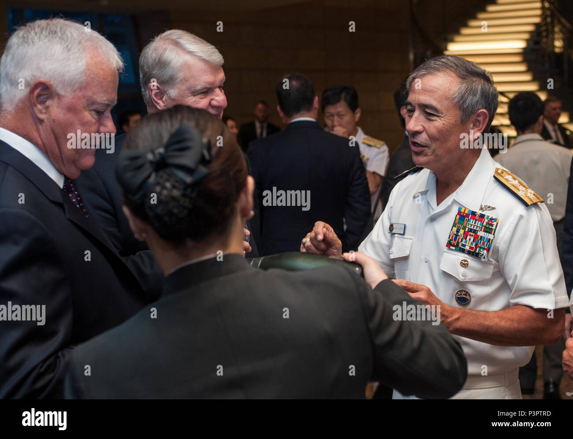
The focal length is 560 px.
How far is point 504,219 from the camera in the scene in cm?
163

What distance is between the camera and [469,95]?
5.67ft

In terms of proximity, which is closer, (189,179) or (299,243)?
(189,179)

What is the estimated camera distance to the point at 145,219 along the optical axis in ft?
3.05

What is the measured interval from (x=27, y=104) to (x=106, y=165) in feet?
1.72

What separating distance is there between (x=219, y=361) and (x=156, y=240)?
9.0 inches

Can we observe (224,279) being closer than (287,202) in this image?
Yes

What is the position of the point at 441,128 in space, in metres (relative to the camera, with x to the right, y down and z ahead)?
(0.48, -0.28, 1.73)

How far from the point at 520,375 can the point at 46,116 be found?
350cm

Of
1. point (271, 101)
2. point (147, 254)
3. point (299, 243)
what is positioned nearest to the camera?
point (147, 254)

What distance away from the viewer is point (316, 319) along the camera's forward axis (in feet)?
3.11

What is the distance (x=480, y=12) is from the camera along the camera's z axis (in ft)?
34.0

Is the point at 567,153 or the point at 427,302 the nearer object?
the point at 427,302

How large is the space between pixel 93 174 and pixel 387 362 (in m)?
1.17

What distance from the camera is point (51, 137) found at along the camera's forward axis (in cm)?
129

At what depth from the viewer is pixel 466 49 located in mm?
9766

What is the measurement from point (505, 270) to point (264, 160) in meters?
2.16

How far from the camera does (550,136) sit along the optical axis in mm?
6242

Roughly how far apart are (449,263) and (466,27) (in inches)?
378

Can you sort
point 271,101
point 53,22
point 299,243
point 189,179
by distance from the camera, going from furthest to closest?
1. point 271,101
2. point 299,243
3. point 53,22
4. point 189,179

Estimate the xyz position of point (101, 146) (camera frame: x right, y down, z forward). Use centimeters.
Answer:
(-52, -21, 158)

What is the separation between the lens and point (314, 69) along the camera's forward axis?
10.1 meters

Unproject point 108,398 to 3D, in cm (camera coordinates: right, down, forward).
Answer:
(-30, 30, 94)
